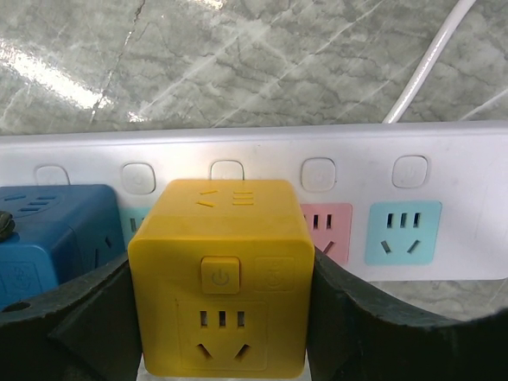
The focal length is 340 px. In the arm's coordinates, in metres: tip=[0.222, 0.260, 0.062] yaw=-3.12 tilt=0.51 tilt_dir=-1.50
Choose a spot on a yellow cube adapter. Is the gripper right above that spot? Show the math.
Yellow cube adapter: pixel (220, 252)
Going straight down, the gripper lands at: (225, 247)
Offset right in the picture ≈ 0.001 m
Offset up in the picture ≈ 0.018 m
Picture right, in the arm's axes = (cos(yaw), sin(yaw)) = (cos(-3.12), sin(-3.12)) = (-1.000, -0.022)
Picture up, in the arm's axes = (-sin(yaw), cos(yaw)) = (0.022, -1.000)
Move = offset right × picture right + offset up × picture up = 0.001 × (-1.000, -0.022) + 0.018 × (0.022, -1.000) = (-0.001, -0.018) m
New position = tip + move = (0.222, 0.260) + (-0.001, -0.018) = (0.221, 0.242) m
Distance to move = √((-0.001)² + (-0.018)²) = 0.018 m
Lined up (within 0.02 m)? 0.018 < 0.02, so yes
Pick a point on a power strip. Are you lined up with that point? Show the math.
Power strip: pixel (449, 166)
Going straight down, the gripper lands at: (225, 247)
Offset right in the picture ≈ 0.102 m
Offset up in the picture ≈ 0.032 m
Picture right, in the arm's axes = (cos(yaw), sin(yaw)) = (cos(-3.12), sin(-3.12)) = (-1.000, -0.022)
Picture up, in the arm's axes = (-sin(yaw), cos(yaw)) = (0.022, -1.000)
Move = offset right × picture right + offset up × picture up = 0.102 × (-1.000, -0.022) + 0.032 × (0.022, -1.000) = (-0.101, -0.034) m
New position = tip + move = (0.222, 0.260) + (-0.101, -0.034) = (0.121, 0.226) m
Distance to move = √((-0.101)² + (-0.034)²) = 0.107 m
Lined up (within 0.02 m)? 0.107 ≥ 0.02, so no
